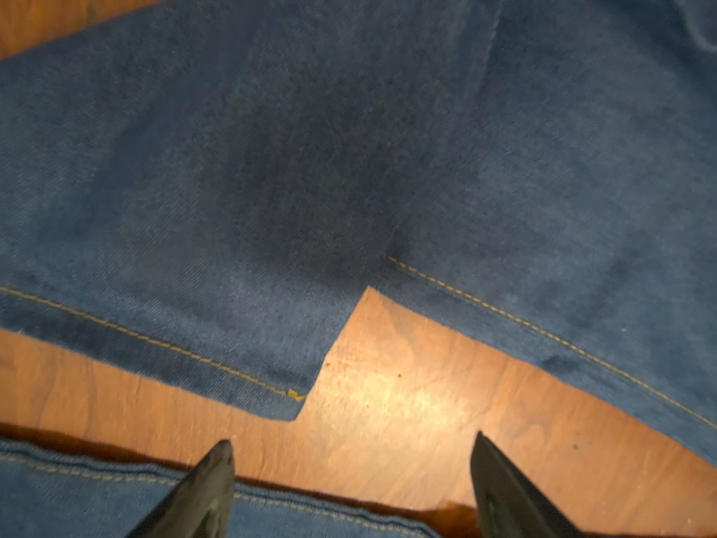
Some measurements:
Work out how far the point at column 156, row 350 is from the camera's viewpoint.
12.9 cm.

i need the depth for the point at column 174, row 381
13.3 cm.

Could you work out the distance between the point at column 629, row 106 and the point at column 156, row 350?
21.4 cm.

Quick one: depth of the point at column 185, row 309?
12.6 cm.

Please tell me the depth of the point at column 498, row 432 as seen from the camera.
15.6 cm.

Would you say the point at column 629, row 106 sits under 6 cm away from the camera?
No.

